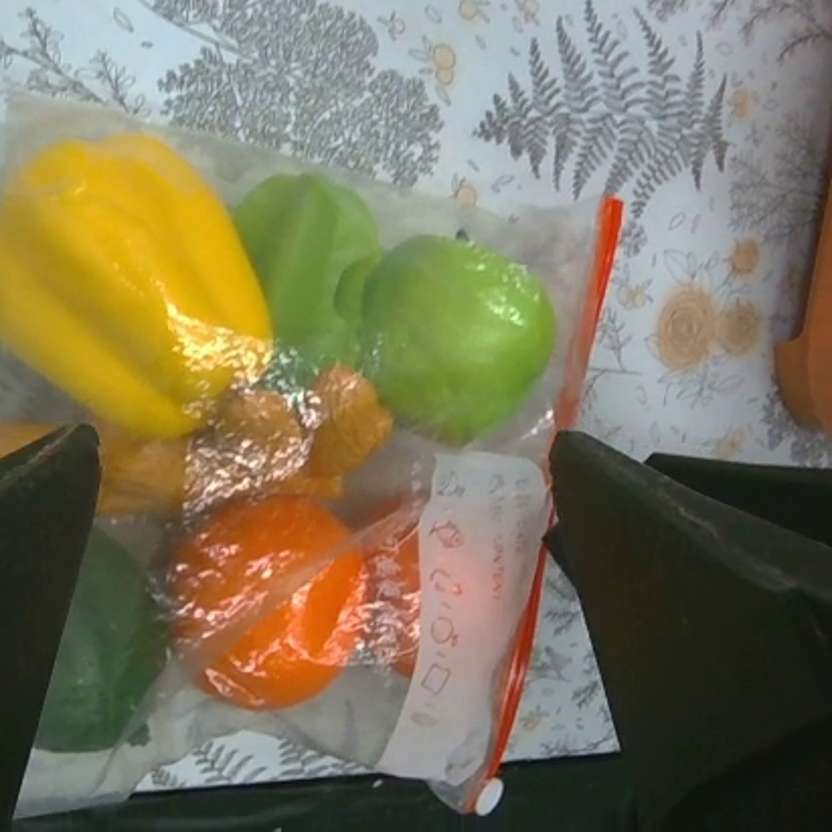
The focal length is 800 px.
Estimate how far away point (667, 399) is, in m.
0.416
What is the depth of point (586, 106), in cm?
37.2
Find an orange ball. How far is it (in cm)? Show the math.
Location: (258, 549)
Endpoints: (267, 501), (267, 709)
Size in pixels = 709 - 501 = 208 px
Actual size ≈ 7.2 cm
Distance = focal length × actual size / size in pixels = 800 × 7.2 / 208 = 27.7 cm
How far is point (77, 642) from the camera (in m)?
0.244
